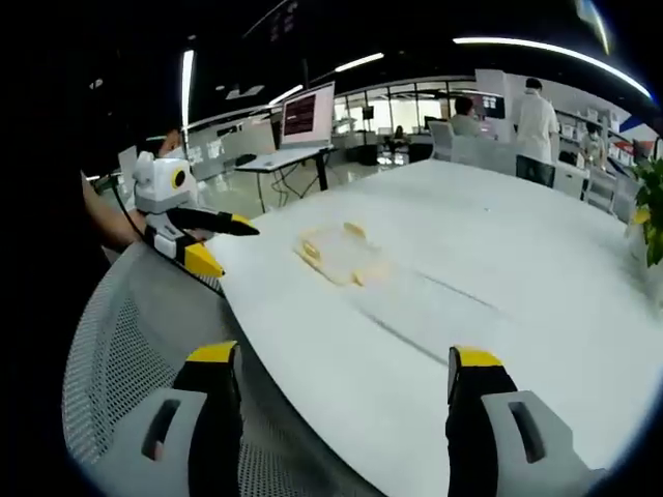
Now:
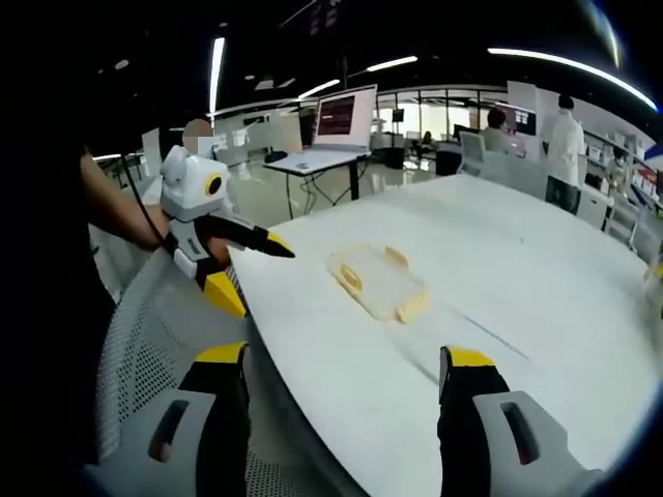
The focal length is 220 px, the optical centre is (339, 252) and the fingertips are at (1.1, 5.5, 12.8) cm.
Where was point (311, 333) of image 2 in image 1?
[276, 304]
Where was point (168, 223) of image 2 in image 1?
[145, 218]
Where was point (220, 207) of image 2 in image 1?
[187, 200]
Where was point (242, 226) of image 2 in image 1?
[208, 213]
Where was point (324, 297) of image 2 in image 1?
[289, 273]
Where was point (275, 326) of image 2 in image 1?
[248, 309]
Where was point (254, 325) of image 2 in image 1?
[228, 307]
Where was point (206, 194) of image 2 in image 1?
[173, 187]
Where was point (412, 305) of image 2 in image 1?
[370, 269]
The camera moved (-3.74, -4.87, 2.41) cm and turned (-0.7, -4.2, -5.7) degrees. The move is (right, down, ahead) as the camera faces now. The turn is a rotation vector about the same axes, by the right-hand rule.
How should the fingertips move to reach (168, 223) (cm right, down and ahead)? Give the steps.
In image 1: (145, 218)
Lens distortion: too large to triangulate
Depth by eye ≈ 19.3 cm
Right of the camera ≈ -19.5 cm
Down from the camera ≈ -3.3 cm
From the fingertips = (right, down, depth) − fingertips = (-19.5, -3.3, 19.3) − (1.1, 5.5, 12.8) = (-20.6, -8.8, 6.5) cm
Would the fingertips close on that exact spot? no
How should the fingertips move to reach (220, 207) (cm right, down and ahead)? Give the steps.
In image 1: (187, 200)
Lens distortion: too large to triangulate
Depth by eye ≈ 25.1 cm
Right of the camera ≈ -15.5 cm
Down from the camera ≈ -5.8 cm
From the fingertips = (right, down, depth) − fingertips = (-15.5, -5.8, 25.1) − (1.1, 5.5, 12.8) = (-16.6, -11.3, 12.3) cm
Would the fingertips close on that exact spot? no
